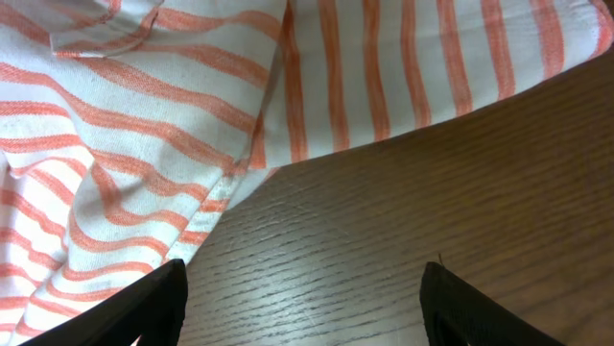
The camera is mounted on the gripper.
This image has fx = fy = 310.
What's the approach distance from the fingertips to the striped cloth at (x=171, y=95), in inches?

2.8

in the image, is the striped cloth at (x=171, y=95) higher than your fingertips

yes

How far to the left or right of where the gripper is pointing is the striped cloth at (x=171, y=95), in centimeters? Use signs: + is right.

-6.1

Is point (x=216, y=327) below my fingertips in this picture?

yes

